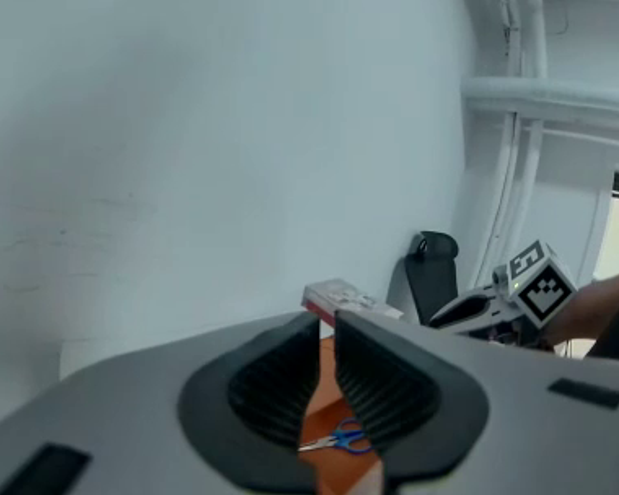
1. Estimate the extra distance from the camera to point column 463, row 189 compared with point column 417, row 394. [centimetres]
161.8 centimeters
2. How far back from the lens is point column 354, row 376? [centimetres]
10.4 centimeters
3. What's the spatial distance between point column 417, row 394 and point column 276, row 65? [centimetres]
60.3 centimeters
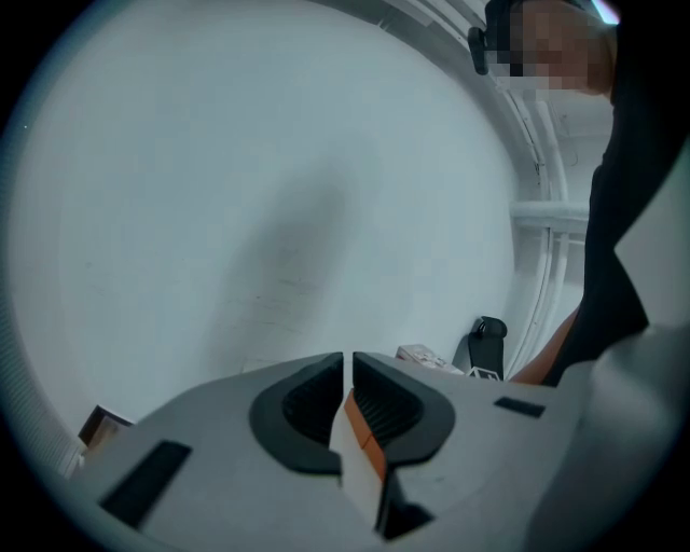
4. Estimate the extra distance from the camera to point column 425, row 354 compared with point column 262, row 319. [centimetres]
20.1 centimeters
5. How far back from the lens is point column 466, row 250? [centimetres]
79.3 centimeters
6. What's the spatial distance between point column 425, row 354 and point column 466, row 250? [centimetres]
60.7 centimeters
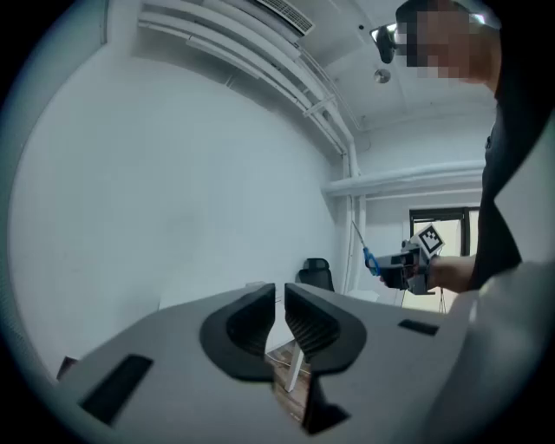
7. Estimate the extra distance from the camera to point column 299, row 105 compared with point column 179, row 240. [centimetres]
44.4 centimeters
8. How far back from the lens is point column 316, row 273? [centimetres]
145.6 centimeters
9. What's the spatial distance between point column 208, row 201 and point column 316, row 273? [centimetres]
135.0 centimeters
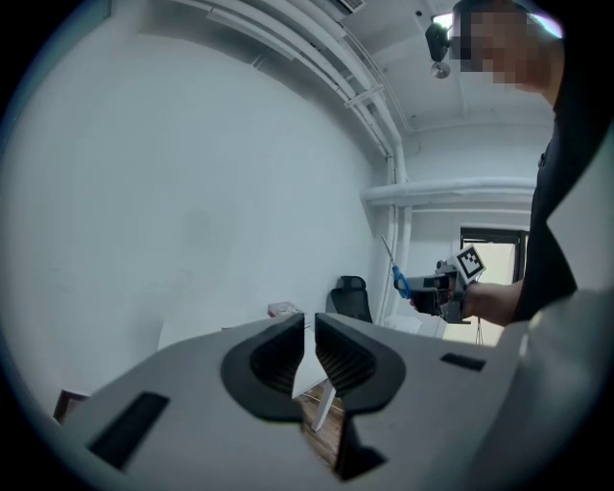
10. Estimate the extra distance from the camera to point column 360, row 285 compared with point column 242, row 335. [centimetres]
139.6 centimeters
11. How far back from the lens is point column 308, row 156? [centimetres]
108.6 centimeters
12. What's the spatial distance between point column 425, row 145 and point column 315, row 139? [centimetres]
154.1 centimeters
